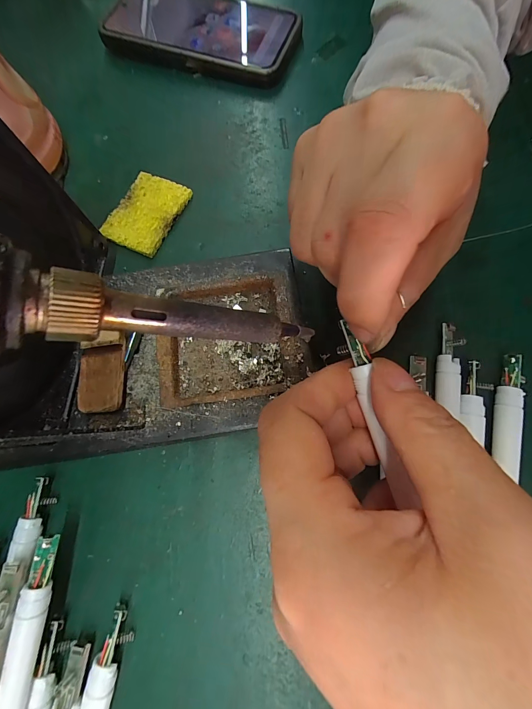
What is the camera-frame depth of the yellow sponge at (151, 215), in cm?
20.7
